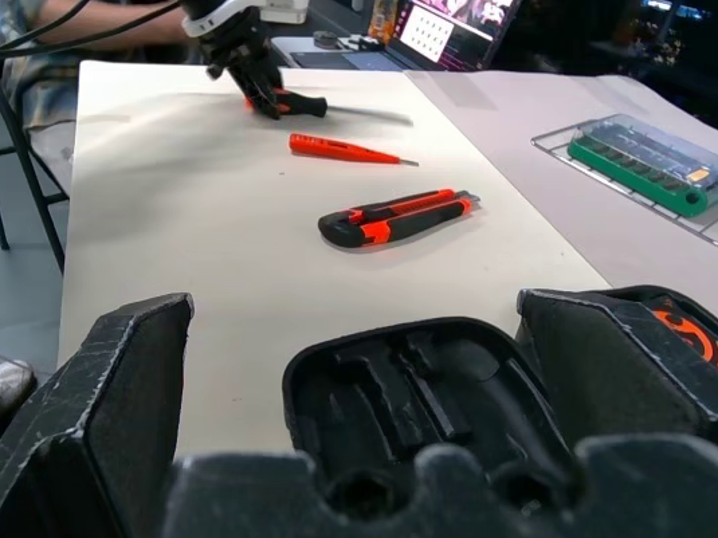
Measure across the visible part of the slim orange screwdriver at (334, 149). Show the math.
True size ≈ 12.8 cm
Endpoints: (288, 141), (418, 166)
Apparent size = √((418 − 288)² + (166 − 141)²) = 132 px
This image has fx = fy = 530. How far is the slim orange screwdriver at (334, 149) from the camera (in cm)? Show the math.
Distance from the camera = focal length × true size ÷ apparent size = 530 × 12.8 ÷ 132 = 51.4 cm
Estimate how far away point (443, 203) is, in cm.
43.7
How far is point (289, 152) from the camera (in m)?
0.502
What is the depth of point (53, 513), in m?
0.057
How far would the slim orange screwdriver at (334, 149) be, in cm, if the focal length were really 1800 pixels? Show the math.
Distance from the camera = focal length × true size ÷ apparent size = 1800 × 12.8 ÷ 132 = 174.5 cm
